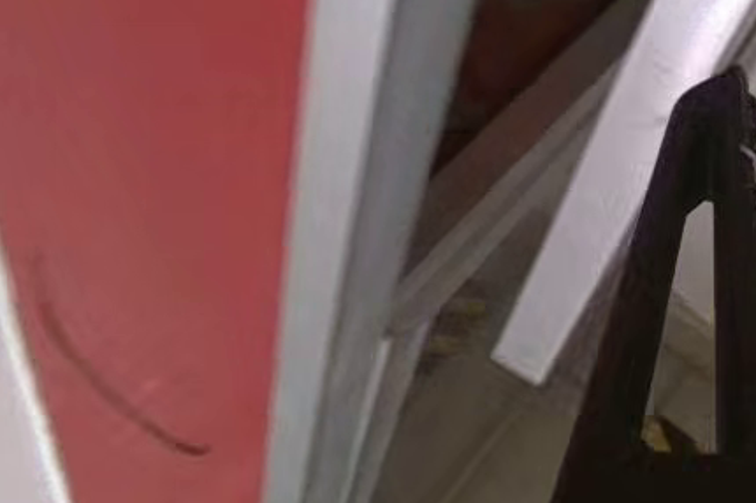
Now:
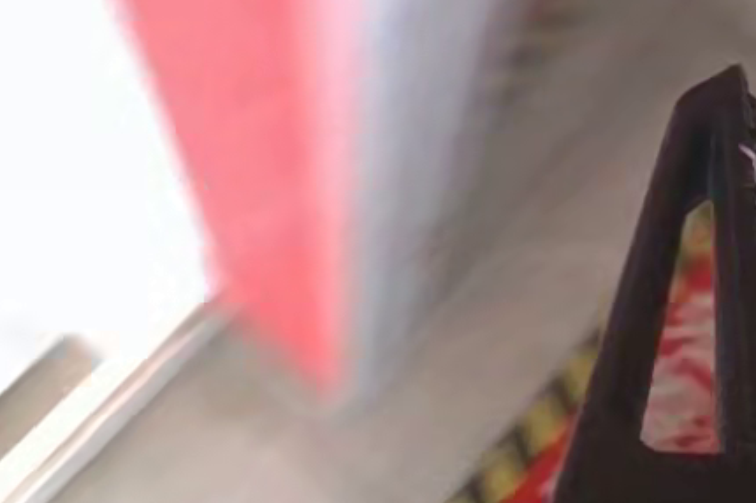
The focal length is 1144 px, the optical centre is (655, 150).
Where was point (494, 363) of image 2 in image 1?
out of view
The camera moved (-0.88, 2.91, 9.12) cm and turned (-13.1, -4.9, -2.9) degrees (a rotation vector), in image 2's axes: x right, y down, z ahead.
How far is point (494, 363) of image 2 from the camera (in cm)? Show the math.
In image 1: out of view, so can't triangulate
Depth ≈ 124.6 cm
